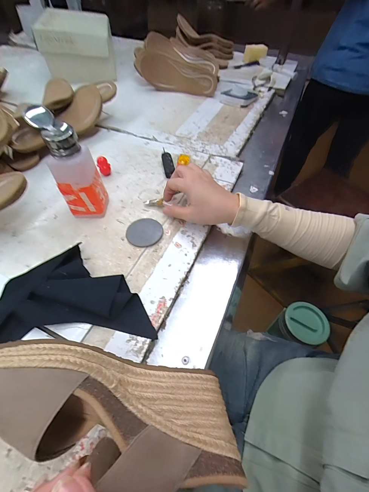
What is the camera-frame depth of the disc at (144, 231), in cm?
36.6
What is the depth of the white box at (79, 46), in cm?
75.3
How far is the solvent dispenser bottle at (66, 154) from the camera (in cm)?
34.1
